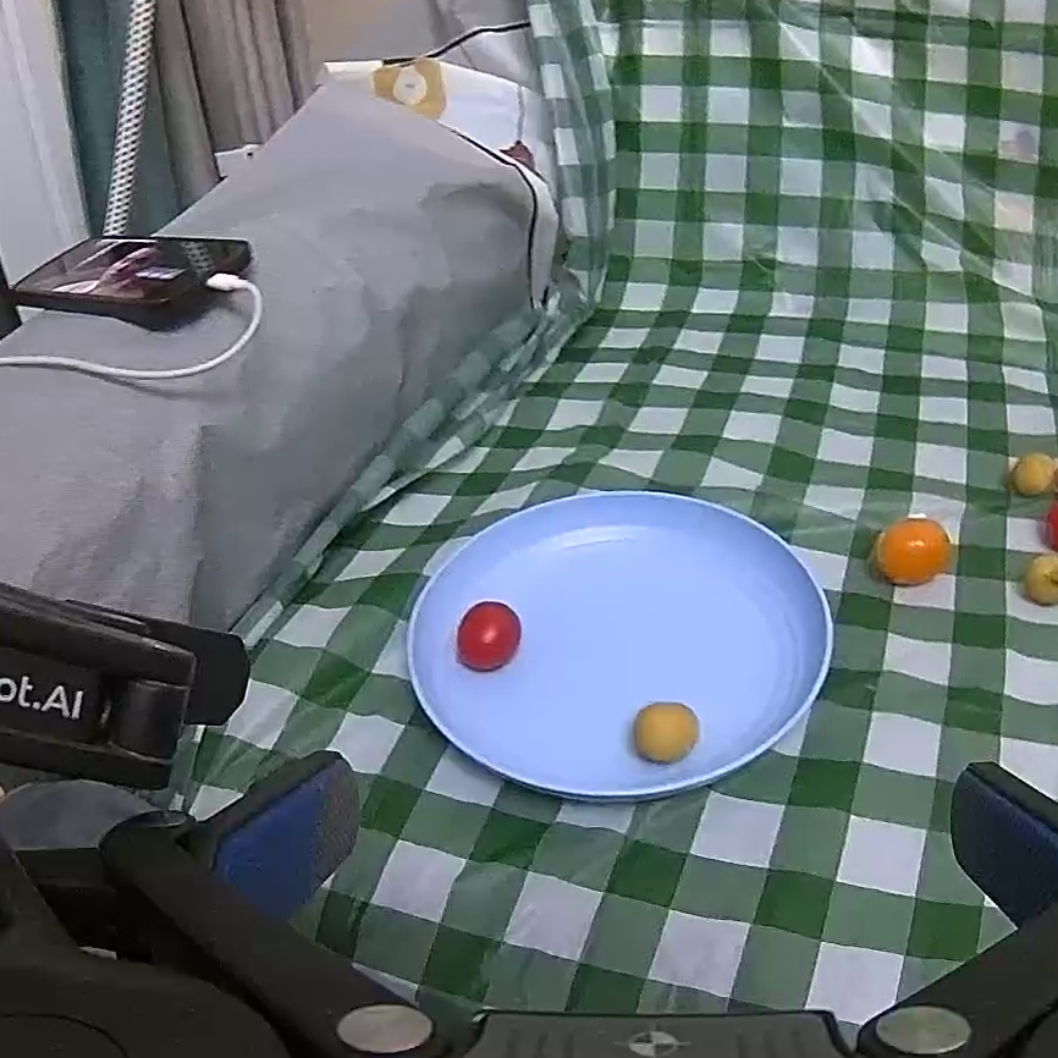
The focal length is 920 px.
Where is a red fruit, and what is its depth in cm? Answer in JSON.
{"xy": [490, 627], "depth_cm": 42.1}
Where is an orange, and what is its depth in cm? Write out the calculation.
Position in the image: (910, 550)
Edges: (874, 570), (946, 534)
Apparent span = √((946 − 874)² + (570 − 534)²) = 80 px
True span ≈ 4.3 cm
Depth = focal length × true span ÷ apparent span = 920 × 4.3 ÷ 80 = 49.5 cm
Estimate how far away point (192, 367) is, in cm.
38.1
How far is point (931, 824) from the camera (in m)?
0.355
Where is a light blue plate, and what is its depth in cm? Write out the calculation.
Position in the image: (639, 599)
Edges: (408, 645), (830, 645)
Apparent span = 830 − 408 = 422 px
True span ≈ 19.5 cm
Depth = focal length × true span ÷ apparent span = 920 × 19.5 ÷ 422 = 42.5 cm
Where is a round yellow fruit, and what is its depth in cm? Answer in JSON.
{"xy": [666, 726], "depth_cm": 37.7}
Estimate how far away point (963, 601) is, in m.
0.462
